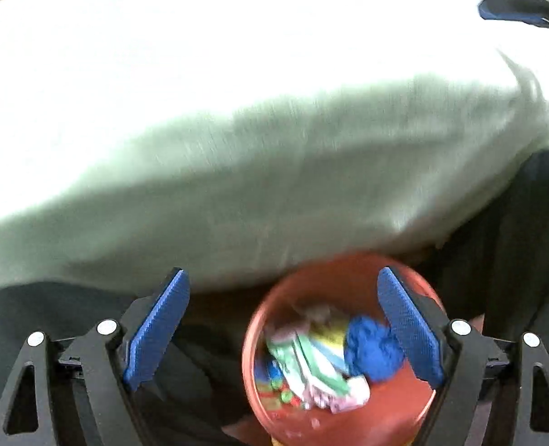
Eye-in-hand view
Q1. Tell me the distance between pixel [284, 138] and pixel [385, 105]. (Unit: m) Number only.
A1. 0.049

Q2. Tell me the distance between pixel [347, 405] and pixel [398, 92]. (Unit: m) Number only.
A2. 0.379

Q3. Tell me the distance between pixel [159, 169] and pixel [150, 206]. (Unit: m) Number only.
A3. 0.023

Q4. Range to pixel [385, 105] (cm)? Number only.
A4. 10.9

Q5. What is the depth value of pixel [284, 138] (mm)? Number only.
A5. 108

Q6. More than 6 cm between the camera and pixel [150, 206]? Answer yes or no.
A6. yes

